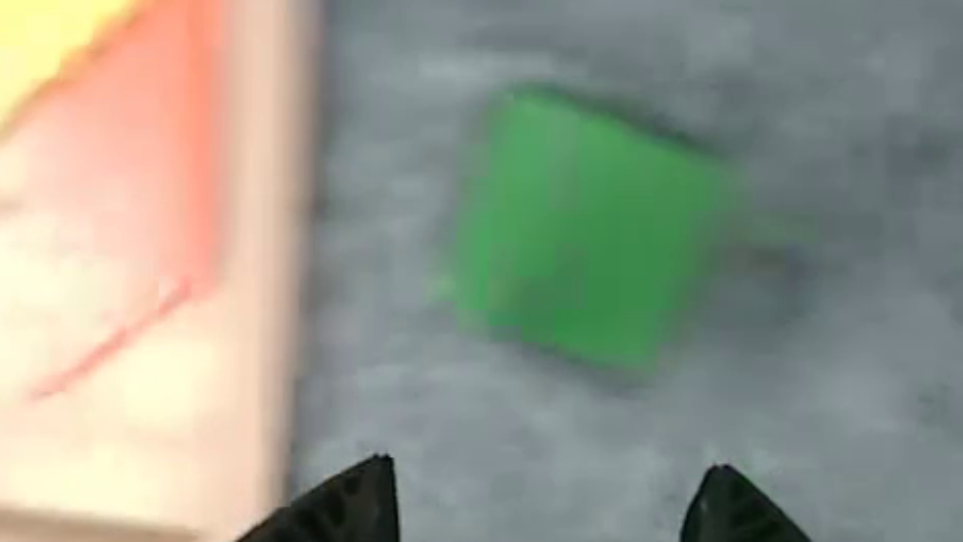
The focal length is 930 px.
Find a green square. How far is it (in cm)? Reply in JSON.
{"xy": [590, 223], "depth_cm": 14.8}
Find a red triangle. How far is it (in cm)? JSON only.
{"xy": [106, 167], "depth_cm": 14.8}
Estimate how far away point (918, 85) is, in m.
0.148
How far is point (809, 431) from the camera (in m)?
0.168
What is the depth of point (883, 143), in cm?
15.1
